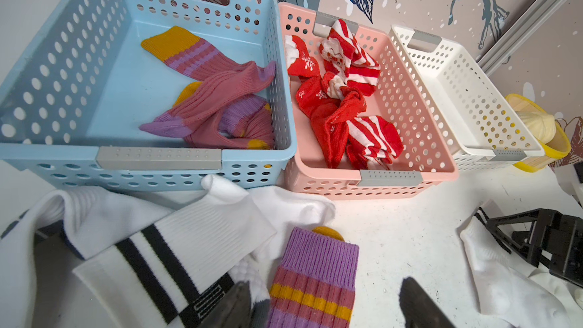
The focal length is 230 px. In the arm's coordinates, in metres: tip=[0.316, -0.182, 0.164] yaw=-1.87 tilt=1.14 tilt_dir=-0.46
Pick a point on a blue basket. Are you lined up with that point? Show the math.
Blue basket: at (84, 86)
Going straight down, the gripper lands at: (269, 316)
Error right in the picture ≈ -0.220 m
Error up in the picture ≈ 0.181 m
Picture right, in the arm's axes = (cos(yaw), sin(yaw)) = (cos(-1.87), sin(-1.87)) = (-0.295, -0.956)
Picture up, in the arm's axes = (-sin(yaw), cos(yaw)) = (0.956, -0.295)
Move = error right · picture right + error up · picture up = -0.220 · (-0.295, -0.956) + 0.181 · (0.956, -0.295) = (0.238, 0.157) m
New position = tip + move = (0.316, -0.182) + (0.238, 0.157) = (0.554, -0.025) m
Distance to move = √(0.238² + 0.157²) = 0.285 m
Lined up (within 0.02 m)? 0.285 ≥ 0.02, so no
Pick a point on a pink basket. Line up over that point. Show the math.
Pink basket: at (395, 99)
Going straight down, the gripper lands at: (269, 316)
Error right in the picture ≈ 0.169 m
Error up in the picture ≈ 0.298 m
Picture right, in the arm's axes = (cos(yaw), sin(yaw)) = (cos(-1.87), sin(-1.87)) = (-0.295, -0.956)
Picture up, in the arm's axes = (-sin(yaw), cos(yaw)) = (0.956, -0.295)
Move = error right · picture right + error up · picture up = 0.169 · (-0.295, -0.956) + 0.298 · (0.956, -0.295) = (0.235, -0.249) m
New position = tip + move = (0.316, -0.182) + (0.235, -0.249) = (0.551, -0.431) m
Distance to move = √(0.235² + (-0.249)²) = 0.342 m
Lined up before moving (within 0.02 m)? 0.342 ≥ 0.02, so no
